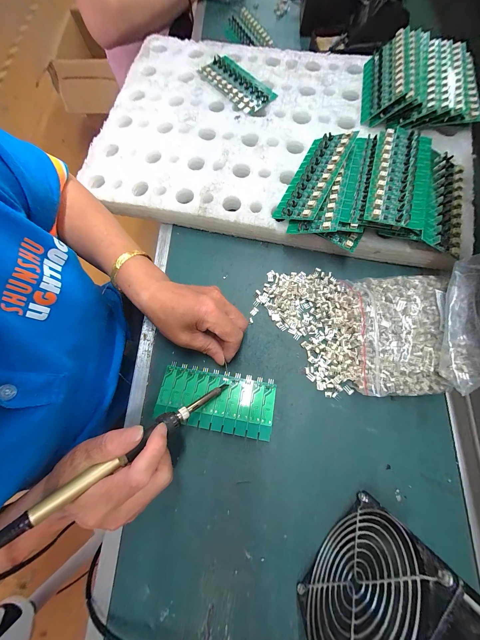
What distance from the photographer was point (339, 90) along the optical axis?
1.220 ft

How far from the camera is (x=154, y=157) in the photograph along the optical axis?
1.129ft

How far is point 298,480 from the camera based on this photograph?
0.822 ft

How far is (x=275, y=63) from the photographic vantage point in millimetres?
393

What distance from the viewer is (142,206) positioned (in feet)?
1.061

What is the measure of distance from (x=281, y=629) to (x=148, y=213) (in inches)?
19.79

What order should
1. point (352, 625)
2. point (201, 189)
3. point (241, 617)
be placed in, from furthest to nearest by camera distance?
point (201, 189) > point (241, 617) > point (352, 625)

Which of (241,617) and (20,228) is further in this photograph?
(241,617)

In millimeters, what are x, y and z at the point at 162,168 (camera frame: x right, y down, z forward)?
(-116, -226, 335)

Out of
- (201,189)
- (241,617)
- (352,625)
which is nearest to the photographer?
(352,625)

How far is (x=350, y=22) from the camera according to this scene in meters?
0.442

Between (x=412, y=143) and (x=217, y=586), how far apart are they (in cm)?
54.4

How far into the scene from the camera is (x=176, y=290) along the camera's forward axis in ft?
0.796

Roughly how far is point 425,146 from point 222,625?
0.571 m

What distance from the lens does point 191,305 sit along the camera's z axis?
231 mm

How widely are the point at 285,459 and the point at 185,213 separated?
1.120ft

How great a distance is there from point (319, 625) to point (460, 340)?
28.3 cm

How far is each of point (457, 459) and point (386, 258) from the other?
0.252 meters

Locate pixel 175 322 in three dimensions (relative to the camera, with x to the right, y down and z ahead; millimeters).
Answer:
(-67, 2, 234)

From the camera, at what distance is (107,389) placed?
31.2 cm

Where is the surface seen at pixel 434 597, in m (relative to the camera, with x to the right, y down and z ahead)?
(0.120, 0.171, 0.137)

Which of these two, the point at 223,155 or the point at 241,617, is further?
the point at 223,155

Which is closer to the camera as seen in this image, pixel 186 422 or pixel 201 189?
pixel 186 422
